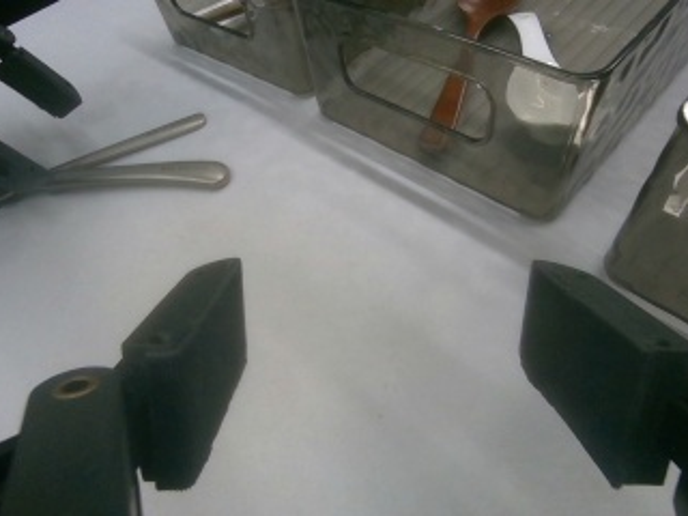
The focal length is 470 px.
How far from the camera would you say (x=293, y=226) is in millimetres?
234

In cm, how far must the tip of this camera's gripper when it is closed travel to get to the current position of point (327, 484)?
9.0

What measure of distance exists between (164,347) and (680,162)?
5.71 inches

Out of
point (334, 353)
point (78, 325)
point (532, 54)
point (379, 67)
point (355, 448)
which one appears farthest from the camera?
point (379, 67)

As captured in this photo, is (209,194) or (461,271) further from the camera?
(209,194)

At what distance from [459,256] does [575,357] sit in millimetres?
128

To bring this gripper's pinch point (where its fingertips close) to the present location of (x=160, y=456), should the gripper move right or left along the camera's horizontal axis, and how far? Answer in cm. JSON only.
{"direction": "left", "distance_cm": 3.5}

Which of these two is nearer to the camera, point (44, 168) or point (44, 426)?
point (44, 426)

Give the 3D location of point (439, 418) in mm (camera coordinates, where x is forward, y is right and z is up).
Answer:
(170, 35, -58)

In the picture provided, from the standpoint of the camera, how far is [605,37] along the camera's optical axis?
280 mm

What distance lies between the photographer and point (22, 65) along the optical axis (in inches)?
10.32

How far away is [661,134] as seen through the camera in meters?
0.23

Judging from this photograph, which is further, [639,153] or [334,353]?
[639,153]

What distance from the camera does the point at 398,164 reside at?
0.808ft

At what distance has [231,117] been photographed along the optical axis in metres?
0.29

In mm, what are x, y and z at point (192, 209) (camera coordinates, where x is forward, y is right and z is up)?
(251, -82, 26)

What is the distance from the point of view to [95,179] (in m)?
0.27

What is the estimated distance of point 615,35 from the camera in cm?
27.9

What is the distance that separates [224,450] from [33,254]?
162 millimetres

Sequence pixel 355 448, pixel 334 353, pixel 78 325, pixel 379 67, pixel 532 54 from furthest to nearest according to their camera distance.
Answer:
1. pixel 379 67
2. pixel 532 54
3. pixel 78 325
4. pixel 334 353
5. pixel 355 448

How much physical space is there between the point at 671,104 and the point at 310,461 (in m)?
0.25

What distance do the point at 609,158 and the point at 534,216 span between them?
2.19 inches

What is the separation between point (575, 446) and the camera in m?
0.16

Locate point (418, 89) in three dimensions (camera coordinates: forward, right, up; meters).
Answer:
(0.271, 0.043, 0.098)

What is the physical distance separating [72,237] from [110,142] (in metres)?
0.08

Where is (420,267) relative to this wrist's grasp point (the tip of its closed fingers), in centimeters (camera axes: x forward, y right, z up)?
(9.6, 2.6, 0.2)

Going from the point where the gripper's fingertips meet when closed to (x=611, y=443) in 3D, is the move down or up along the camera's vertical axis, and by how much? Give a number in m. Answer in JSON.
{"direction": "down", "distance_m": 0.023}
